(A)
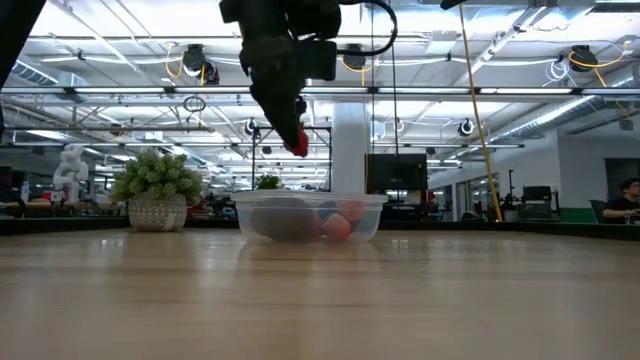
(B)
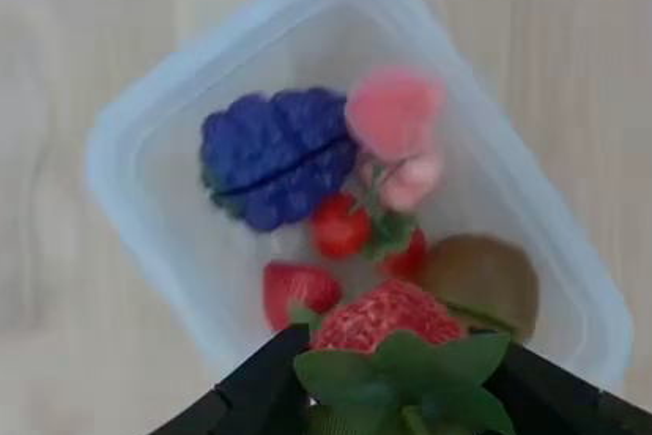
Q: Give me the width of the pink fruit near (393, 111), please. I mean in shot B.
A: ~3.0 cm
